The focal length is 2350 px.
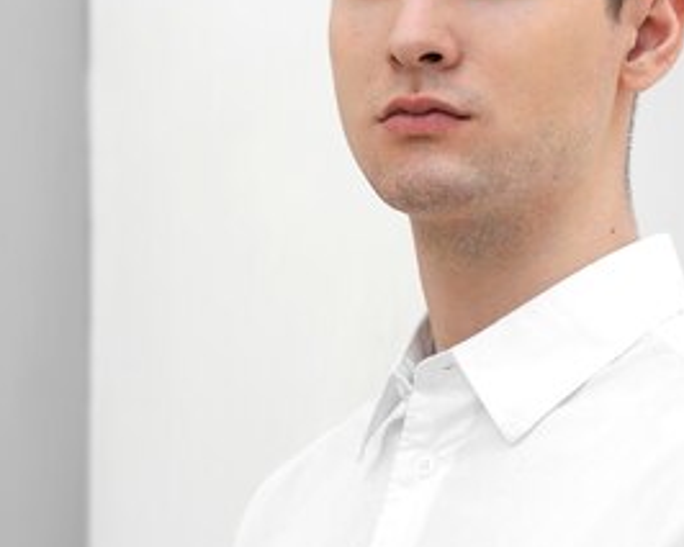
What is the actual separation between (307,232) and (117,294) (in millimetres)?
266

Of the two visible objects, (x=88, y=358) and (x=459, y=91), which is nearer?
(x=459, y=91)

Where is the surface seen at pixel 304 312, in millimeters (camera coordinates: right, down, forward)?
(-33, 34, 2076)

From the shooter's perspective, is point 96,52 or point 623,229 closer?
point 623,229

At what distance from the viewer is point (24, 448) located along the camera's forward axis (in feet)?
7.24

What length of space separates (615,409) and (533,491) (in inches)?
2.6

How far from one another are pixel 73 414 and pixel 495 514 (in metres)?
0.96

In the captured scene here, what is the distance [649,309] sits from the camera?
1382 mm

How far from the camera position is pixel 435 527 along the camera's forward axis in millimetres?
1389

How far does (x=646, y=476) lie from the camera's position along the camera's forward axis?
130 cm

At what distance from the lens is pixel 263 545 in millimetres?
1576

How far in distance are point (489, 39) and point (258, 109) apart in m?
0.81

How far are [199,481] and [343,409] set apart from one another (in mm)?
208

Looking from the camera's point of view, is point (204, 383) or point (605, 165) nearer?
point (605, 165)

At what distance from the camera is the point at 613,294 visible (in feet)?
4.53

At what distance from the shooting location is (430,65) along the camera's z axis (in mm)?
1329

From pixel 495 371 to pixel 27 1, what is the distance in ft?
3.15

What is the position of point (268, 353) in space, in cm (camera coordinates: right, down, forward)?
(-7, 7, 212)

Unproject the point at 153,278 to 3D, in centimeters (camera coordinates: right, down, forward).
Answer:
(-18, 0, 223)

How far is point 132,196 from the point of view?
7.35 ft

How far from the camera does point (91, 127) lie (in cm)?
226
